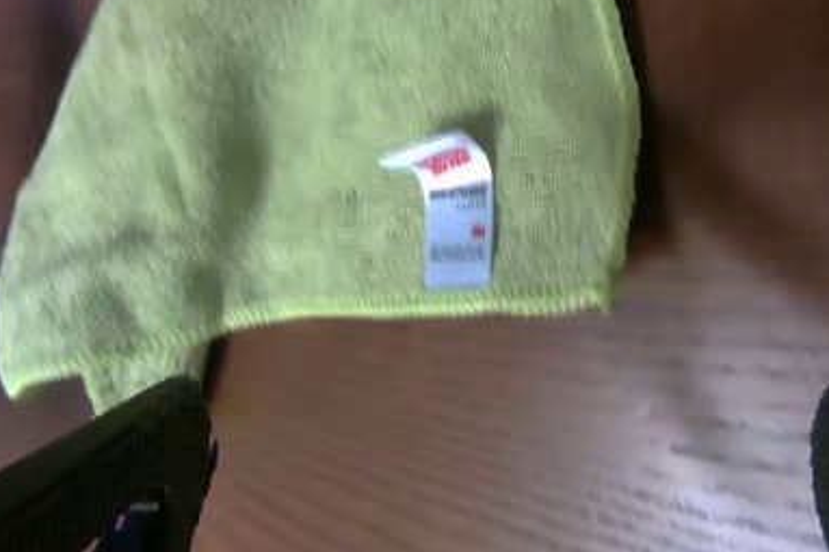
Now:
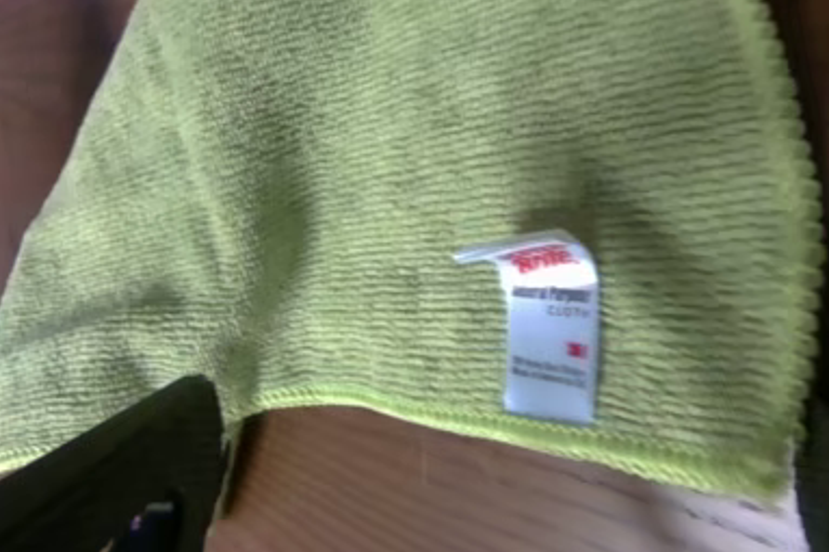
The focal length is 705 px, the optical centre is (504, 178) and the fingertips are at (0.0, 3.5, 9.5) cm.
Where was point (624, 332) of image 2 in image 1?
[512, 214]
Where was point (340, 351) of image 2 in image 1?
[293, 270]
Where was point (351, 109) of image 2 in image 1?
[299, 64]
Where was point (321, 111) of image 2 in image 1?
[273, 67]
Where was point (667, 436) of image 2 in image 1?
[540, 280]
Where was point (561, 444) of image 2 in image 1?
[468, 305]
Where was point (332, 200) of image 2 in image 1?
[284, 142]
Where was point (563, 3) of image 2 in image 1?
out of view
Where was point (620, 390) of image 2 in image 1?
[508, 256]
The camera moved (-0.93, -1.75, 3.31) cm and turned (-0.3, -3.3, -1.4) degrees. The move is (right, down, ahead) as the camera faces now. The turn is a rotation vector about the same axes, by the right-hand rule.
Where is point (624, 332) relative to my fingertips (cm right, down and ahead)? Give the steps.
Same point in image 1: (512, 214)
Lens distortion: small
Without the rotation = (512, 214) rotated by (0.3, 3.3, 1.4) degrees = (552, 211)
Parallax in y = 211 - 332 = -121 px
Pixels from centre = 211 - 178 = 33 px
Depth = (focal length · move down - pixels from centre · move ahead) / parallax = (705 · (-1.75) - 33 · 3.31) / (-121) = (-1233.75 - 109.23) / (-121) = -1342.98 / (-121) = 11.1 cm
Right of the camera = (x - centre x) · depth / focal length = (624 - 504) · 11.1 / 705 = 1.9 cm
Down from the camera = (y - centre y) · depth / focal length = (332 - 178) · 11.1 / 705 = 2.4 cm
Offset = (right, down, depth) - fingertips = (1.9, 2.4, 11.1) - (0.0, 3.5, 9.5) = (1.9, -1.1, 1.6) cm
Between the fingers? no
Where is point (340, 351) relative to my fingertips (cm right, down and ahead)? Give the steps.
Same point in image 1: (293, 270)
Lens distortion: small
Without the rotation = (293, 270) rotated by (0.3, 3.3, 1.4) degrees = (335, 260)
Parallax in y = 260 - 351 = -91 px
Pixels from centre = 260 - 178 = 82 px
Depth = (focal length · move down - pixels from centre · move ahead) / parallax = (705 · (-1.75) - 82 · 3.31) / (-91) = (-1233.75 - 271.42) / (-91) = -1505.17 / (-91) = 16.5 cm
Right of the camera = (x - centre x) · depth / focal length = (340 - 504) · 16.5 / 705 = -3.8 cm
Down from the camera = (y - centre y) · depth / focal length = (351 - 178) · 16.5 / 705 = 4.0 cm
Offset = (right, down, depth) - fingertips = (-3.8, 4.0, 16.5) - (0.0, 3.5, 9.5) = (-3.8, 0.5, 7.0) cm
Between the fingers? no
